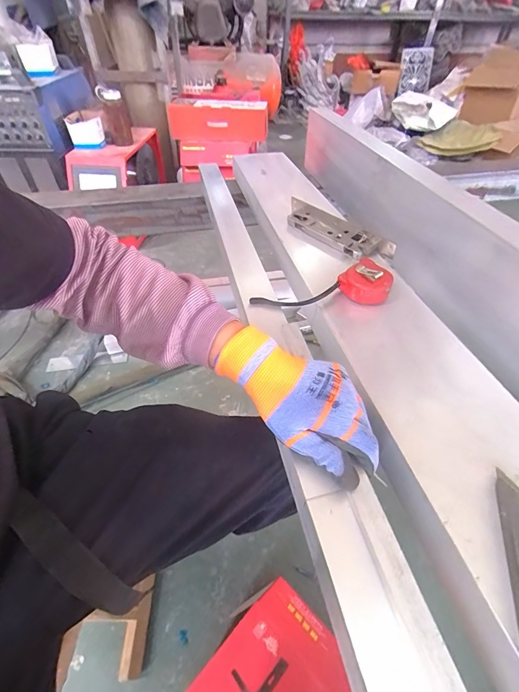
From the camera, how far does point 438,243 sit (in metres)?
0.487

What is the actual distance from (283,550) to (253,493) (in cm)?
41.3

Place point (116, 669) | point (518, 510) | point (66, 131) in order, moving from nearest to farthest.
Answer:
point (518, 510)
point (116, 669)
point (66, 131)

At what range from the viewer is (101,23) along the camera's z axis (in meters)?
1.760

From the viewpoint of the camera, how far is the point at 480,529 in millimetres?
254

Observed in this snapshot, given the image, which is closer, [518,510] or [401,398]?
[518,510]

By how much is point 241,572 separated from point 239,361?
0.599m

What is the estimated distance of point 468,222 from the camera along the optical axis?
42.0 centimetres

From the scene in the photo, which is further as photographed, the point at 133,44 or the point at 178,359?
the point at 133,44

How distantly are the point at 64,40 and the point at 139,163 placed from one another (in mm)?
1074

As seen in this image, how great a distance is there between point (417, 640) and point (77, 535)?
0.300 m

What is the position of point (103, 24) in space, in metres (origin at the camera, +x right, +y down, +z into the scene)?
(-0.843, -1.737, 1.751)

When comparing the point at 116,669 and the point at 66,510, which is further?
the point at 116,669

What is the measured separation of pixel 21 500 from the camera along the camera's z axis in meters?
0.309

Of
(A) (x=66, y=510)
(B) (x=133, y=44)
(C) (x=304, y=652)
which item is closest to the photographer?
(A) (x=66, y=510)

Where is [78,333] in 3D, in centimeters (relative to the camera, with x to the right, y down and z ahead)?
(-65.6, -4.5, 117.5)

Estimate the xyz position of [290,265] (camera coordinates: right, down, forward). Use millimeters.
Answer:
(52, -134, 540)

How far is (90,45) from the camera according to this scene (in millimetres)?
1668

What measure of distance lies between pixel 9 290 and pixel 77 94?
196.4 cm

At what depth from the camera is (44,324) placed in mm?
1225

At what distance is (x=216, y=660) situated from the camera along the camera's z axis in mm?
506

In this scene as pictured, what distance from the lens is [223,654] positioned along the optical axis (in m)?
0.509

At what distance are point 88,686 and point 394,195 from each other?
1014mm
